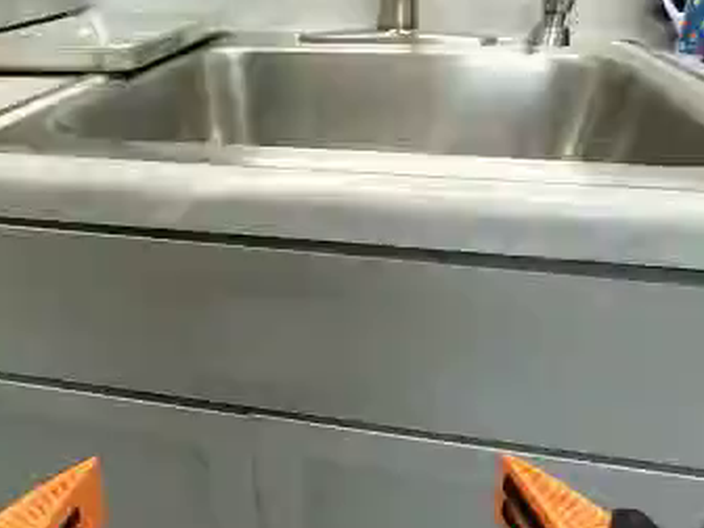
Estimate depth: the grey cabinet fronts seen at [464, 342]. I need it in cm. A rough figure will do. That's 34 centimeters.
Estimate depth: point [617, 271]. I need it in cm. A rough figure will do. The depth is 31 centimeters.
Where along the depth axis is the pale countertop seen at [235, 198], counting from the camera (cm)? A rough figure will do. About 32 centimeters from the camera.
